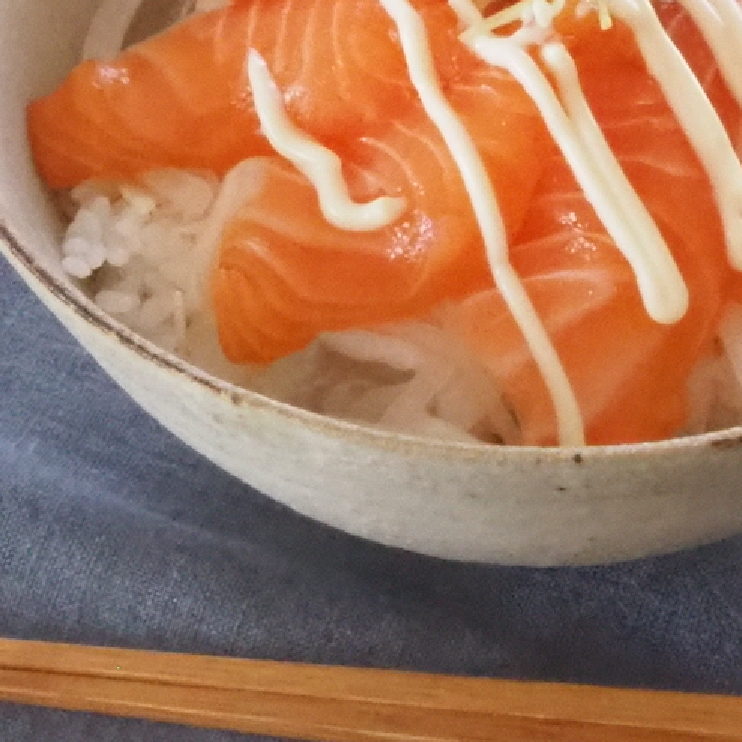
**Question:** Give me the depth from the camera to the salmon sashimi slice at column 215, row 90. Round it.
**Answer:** ~28 centimeters.

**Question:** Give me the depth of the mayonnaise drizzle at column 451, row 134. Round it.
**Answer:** ~26 centimeters.

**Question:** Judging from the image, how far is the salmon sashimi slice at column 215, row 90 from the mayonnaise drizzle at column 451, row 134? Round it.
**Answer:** ~4 centimeters.

